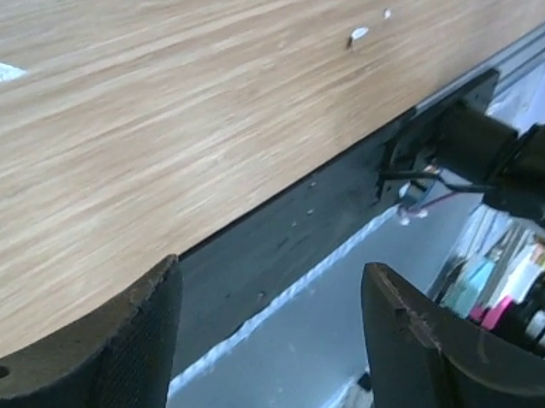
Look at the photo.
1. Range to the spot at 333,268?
About 502mm.
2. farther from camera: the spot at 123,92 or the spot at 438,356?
The spot at 123,92.
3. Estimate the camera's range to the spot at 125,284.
About 292mm.
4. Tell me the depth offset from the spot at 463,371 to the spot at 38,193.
About 147mm.
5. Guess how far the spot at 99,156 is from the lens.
About 233mm.
